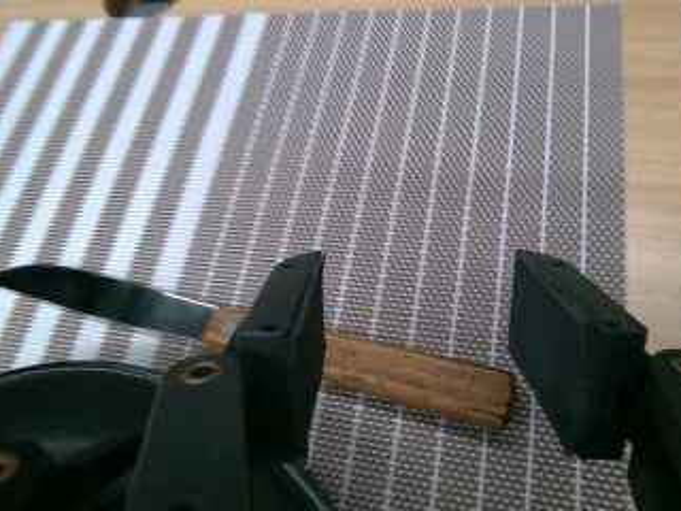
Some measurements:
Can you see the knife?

yep

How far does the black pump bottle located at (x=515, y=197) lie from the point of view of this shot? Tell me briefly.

I can't answer that: there isn't a black pump bottle in the photo.

